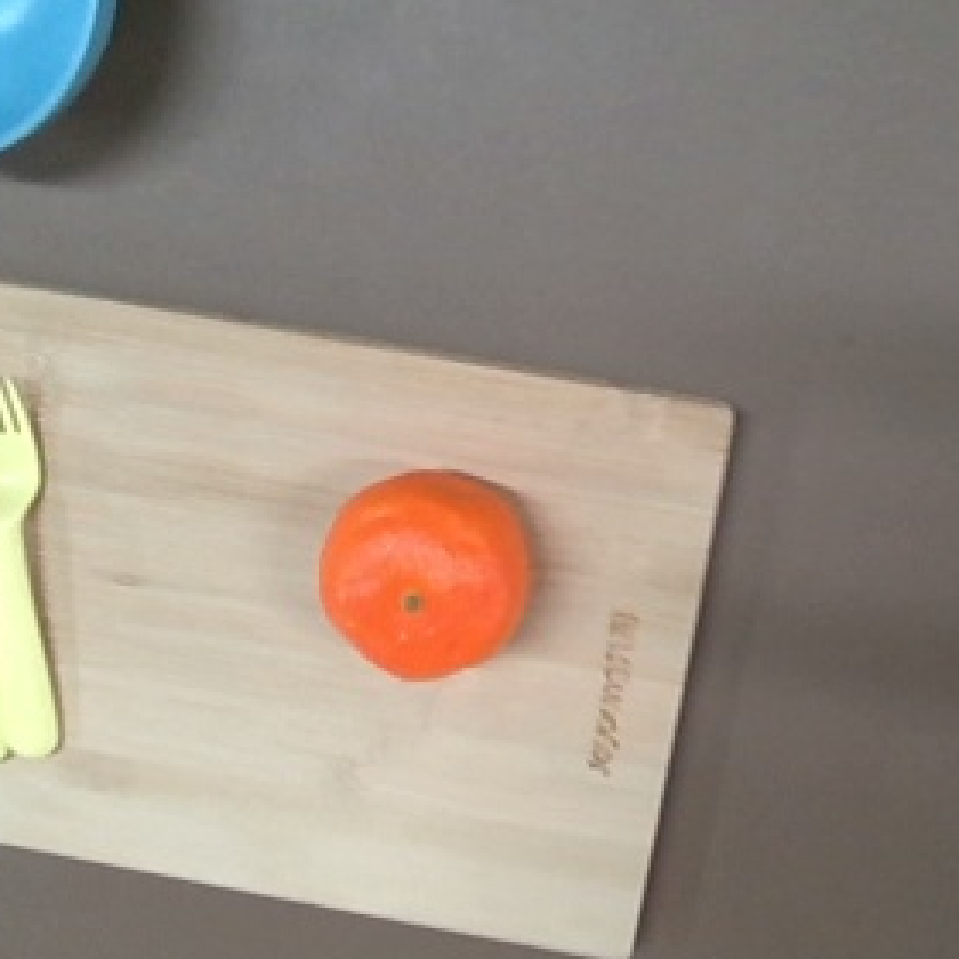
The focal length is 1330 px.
**Question:** How about the orange at [426, 549], does it exceed 7 inches across?
**Answer:** no

**Question:** Which one is less deep in the scene, the cutting board or the orange at [426, 549]?
**Answer:** The orange.

